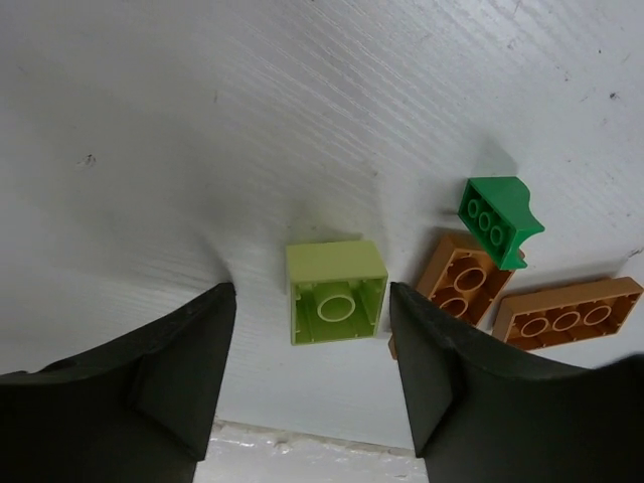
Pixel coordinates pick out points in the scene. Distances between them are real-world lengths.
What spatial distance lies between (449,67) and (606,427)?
0.331ft

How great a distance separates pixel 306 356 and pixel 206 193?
0.095 meters

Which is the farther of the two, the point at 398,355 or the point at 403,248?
the point at 403,248

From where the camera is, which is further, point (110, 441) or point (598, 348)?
point (598, 348)

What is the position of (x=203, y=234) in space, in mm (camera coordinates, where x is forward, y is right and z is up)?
(133, -41, 4)

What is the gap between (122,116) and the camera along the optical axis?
0.345ft

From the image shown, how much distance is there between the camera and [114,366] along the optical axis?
7.1cm

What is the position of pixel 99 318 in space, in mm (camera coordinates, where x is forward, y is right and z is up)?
(147, -85, -27)

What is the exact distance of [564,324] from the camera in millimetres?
187

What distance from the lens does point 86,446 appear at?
6.2 centimetres

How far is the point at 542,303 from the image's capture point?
173mm

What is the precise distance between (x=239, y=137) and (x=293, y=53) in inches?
1.08

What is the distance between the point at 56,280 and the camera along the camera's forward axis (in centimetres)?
13.4

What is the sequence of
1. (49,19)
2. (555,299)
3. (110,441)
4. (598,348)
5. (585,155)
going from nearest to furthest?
(110,441) → (49,19) → (585,155) → (555,299) → (598,348)

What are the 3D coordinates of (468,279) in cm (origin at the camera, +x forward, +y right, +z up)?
(15.7, 5.7, -1.3)

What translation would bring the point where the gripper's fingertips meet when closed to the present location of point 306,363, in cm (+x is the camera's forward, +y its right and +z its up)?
(3.7, -0.3, -3.9)

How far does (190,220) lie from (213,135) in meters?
0.031

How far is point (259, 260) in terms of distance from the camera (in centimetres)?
14.4

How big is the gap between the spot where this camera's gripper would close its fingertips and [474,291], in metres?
0.070

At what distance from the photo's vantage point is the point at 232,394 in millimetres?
192

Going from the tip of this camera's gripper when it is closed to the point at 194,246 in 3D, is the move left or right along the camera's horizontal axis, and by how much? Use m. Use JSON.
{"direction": "left", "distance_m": 0.039}

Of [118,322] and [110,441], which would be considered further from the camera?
[118,322]

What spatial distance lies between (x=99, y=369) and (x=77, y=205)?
6.9 centimetres

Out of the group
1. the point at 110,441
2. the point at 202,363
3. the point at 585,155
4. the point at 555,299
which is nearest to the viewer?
the point at 110,441

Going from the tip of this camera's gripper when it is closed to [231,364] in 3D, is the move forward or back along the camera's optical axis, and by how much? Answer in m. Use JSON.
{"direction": "forward", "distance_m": 0.028}

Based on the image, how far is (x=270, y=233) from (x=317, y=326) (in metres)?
0.037

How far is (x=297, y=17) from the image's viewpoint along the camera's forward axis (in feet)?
0.322
